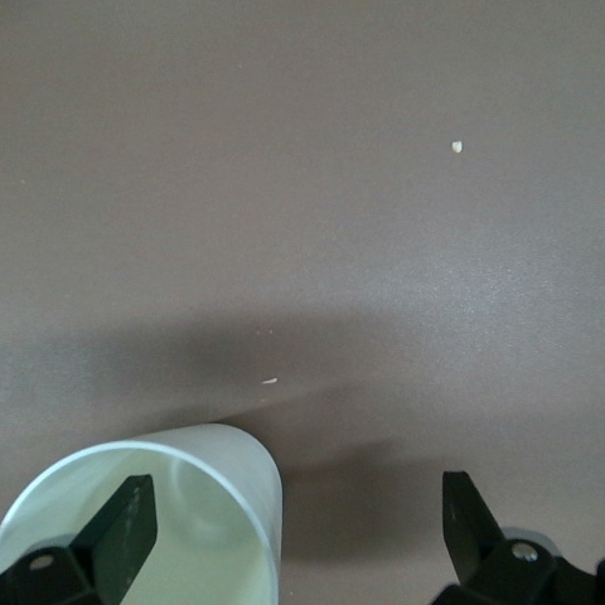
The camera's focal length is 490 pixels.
1. In its own camera frame, must the tool tip rise or drop to point straight at the white cup? Answer in a sentence.
Move the hand down.
2. Distance the end effector must still advance to draw even with the white cup? No need to be exact. Tell me briefly.
About 3 cm, forward only.
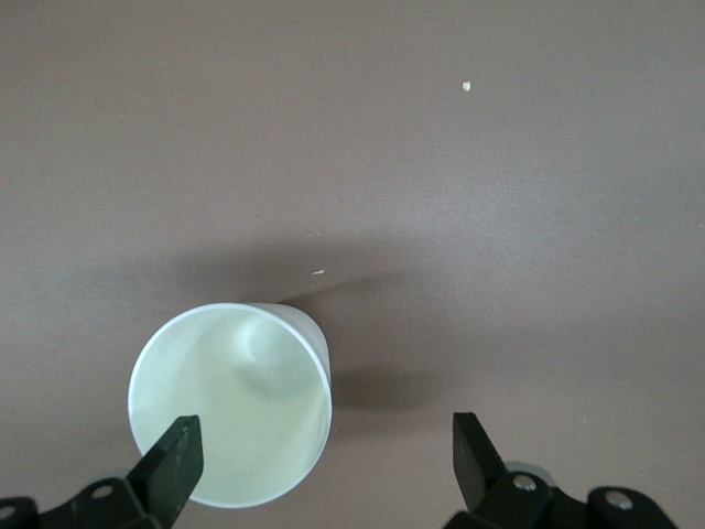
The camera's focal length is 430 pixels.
3. Distance the end effector must still advance to draw even with the white cup? No need to be exact. Tell me briefly.
About 7 cm, forward only.
